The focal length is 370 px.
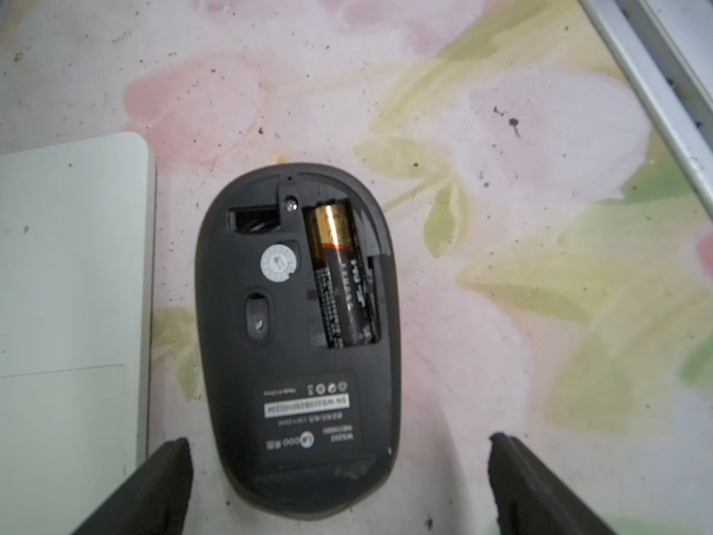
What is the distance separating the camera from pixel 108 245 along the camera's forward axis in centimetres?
13.6

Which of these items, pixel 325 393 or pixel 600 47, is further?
pixel 600 47

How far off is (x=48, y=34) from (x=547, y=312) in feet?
0.82

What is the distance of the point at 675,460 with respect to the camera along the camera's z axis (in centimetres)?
11.8

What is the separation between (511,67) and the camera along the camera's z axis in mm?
148

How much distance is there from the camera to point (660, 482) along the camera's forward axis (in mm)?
118

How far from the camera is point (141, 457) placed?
4.88 inches

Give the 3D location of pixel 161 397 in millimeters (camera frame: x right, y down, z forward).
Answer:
(-70, 43, 133)

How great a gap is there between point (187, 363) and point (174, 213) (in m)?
0.06

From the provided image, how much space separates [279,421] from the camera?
10.2 centimetres

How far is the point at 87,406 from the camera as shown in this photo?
126 mm

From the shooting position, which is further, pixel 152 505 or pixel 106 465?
pixel 106 465

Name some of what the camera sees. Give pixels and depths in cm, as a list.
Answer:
- wireless mouse (299,339): 10.5 cm
- laptop (44,248): 13.8 cm
- AA battery (343,270): 11.0 cm

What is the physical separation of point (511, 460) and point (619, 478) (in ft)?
0.17

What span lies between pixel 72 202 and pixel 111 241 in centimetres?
2.4

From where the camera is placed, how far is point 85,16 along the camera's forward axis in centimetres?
17.1

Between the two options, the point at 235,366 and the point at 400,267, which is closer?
the point at 235,366

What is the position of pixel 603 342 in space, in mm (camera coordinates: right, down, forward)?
(79, 22, 126)
